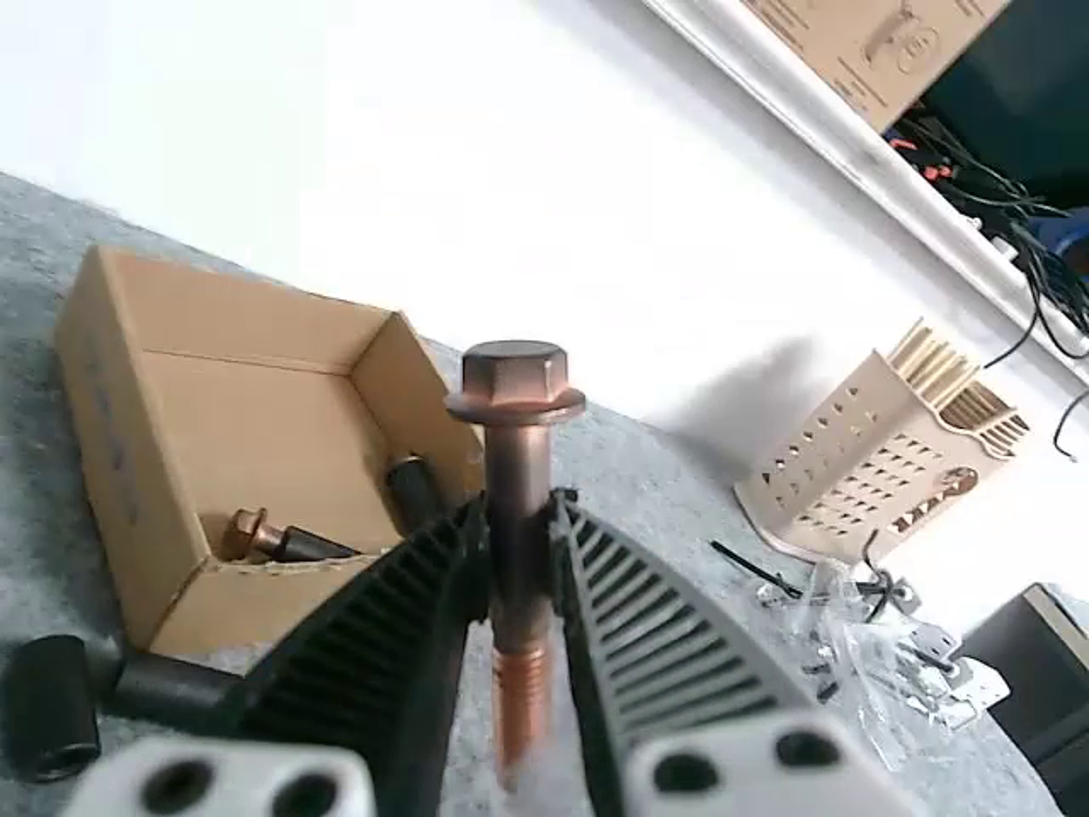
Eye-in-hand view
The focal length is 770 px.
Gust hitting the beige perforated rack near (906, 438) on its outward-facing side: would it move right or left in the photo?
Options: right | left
left
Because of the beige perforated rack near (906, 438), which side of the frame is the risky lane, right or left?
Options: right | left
right
